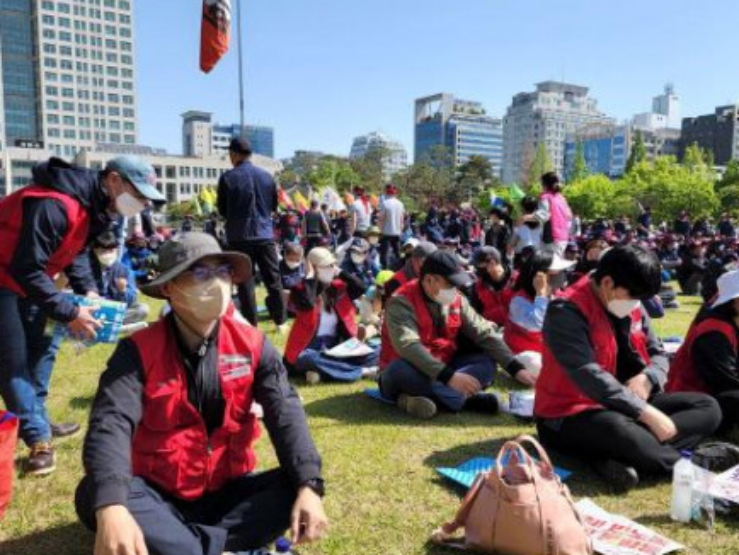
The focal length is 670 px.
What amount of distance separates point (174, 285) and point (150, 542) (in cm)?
90

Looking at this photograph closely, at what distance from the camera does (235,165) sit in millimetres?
6906

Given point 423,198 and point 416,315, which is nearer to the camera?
point 416,315

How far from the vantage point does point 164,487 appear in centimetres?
260

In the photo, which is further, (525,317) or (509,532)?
(525,317)

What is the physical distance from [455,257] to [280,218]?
14.5 meters

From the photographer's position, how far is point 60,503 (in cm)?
336

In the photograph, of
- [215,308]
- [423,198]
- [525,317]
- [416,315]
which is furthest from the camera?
[423,198]

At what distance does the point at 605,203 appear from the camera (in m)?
54.6

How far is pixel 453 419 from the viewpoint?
4.75m

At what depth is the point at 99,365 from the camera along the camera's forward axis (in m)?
6.33

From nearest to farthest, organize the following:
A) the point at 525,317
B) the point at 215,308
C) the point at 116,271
the point at 215,308, the point at 525,317, the point at 116,271

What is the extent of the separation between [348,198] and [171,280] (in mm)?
17113

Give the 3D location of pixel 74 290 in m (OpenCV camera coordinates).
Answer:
(-2.04, 0.09, 4.78)

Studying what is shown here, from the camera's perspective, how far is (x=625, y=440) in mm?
3404

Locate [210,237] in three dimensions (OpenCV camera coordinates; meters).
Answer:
(-0.59, -0.15, 2.56)

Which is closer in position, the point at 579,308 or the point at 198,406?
the point at 198,406

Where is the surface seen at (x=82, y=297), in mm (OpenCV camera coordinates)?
(-1815, 127, 4369)

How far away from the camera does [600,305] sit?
364 cm

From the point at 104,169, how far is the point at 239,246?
3307 millimetres

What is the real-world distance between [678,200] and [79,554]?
4991 centimetres

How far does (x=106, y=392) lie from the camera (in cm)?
240

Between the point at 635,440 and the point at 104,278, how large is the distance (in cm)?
667
